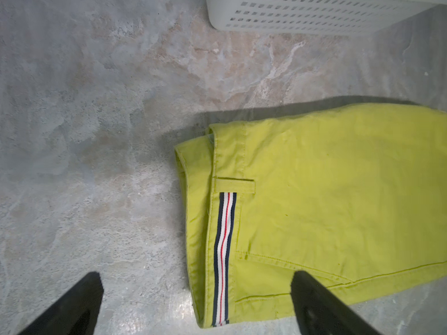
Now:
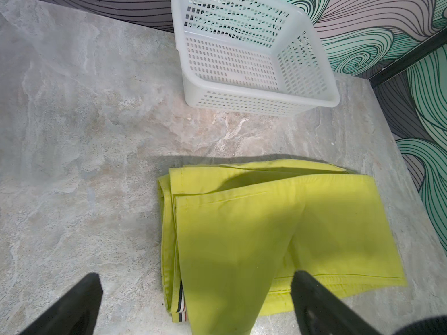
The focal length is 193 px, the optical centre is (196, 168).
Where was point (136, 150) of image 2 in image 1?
[143, 106]
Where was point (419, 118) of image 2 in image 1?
out of view
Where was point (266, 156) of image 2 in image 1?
[328, 100]
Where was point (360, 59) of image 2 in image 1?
out of view
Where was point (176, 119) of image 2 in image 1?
[196, 53]
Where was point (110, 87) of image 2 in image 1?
[93, 8]
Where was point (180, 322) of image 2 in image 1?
[215, 326]
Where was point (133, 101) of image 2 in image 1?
[132, 29]
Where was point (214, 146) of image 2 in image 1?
[253, 91]
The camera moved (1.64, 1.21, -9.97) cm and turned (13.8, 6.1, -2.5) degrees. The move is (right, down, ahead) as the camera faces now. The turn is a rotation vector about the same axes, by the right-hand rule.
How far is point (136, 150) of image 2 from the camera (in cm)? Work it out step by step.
Match in image 1: (143, 106)
Lens distortion: small, but non-square pixels can throw off triangulation
Estimated depth ≈ 33.3 cm
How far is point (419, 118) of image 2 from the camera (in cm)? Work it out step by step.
Match in image 1: out of view, so can't triangulate
Estimated depth ≈ 63.9 cm
